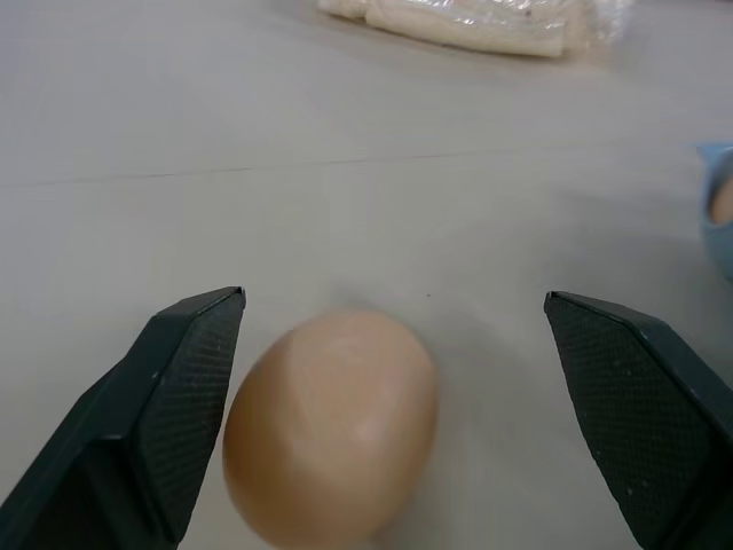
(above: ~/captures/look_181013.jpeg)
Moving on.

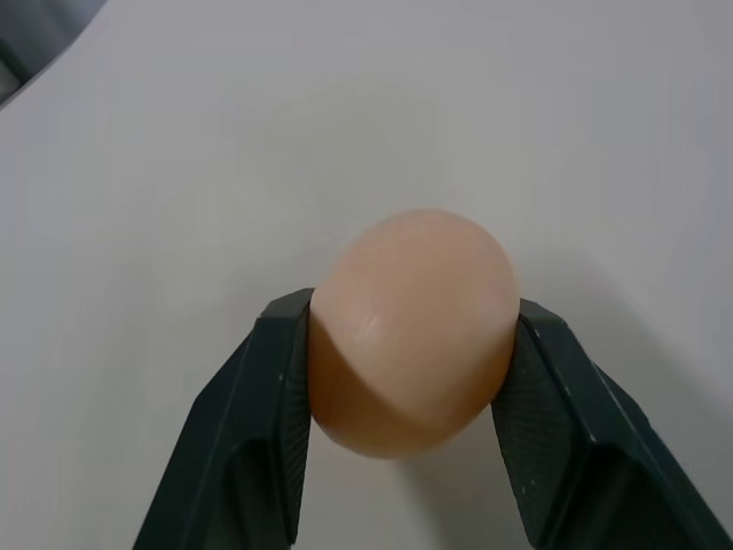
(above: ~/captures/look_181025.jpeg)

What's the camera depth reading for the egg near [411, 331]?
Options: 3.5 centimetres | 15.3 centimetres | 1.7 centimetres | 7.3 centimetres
7.3 centimetres
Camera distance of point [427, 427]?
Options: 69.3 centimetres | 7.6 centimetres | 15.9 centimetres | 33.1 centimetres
7.6 centimetres
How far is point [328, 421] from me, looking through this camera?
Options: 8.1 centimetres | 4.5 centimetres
8.1 centimetres
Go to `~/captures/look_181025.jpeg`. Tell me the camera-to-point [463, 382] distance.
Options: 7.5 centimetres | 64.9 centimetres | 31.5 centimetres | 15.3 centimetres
7.5 centimetres
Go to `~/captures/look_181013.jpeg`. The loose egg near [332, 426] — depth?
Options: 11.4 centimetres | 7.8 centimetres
7.8 centimetres
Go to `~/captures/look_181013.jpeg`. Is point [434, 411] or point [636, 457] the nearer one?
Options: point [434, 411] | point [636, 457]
point [636, 457]
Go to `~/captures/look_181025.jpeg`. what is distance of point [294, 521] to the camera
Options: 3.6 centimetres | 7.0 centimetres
7.0 centimetres
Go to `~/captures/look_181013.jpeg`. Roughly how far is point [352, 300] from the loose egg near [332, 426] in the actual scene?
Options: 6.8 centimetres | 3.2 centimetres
6.8 centimetres
